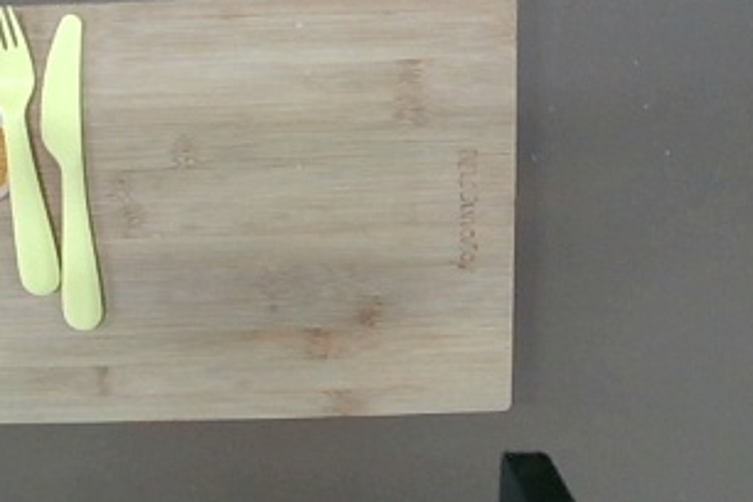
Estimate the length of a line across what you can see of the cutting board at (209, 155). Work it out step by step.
Physical span ~ 23.7 cm
Endpoints: (205, 1), (217, 419)
Span in pixels = sqrt((217 - 205)**2 + (419 - 1)**2) = 418 px
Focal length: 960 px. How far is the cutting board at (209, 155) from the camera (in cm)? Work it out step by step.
Depth = focal length * physical span / span in pixels = 960 * 23.7 / 418 = 54.4 cm
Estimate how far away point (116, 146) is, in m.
0.52
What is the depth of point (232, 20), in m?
0.51
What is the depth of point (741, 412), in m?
0.56
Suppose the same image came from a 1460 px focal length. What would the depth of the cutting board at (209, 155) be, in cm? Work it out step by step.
Depth = focal length * physical span / span in pixels = 1460 * 23.7 / 418 = 82.8 cm
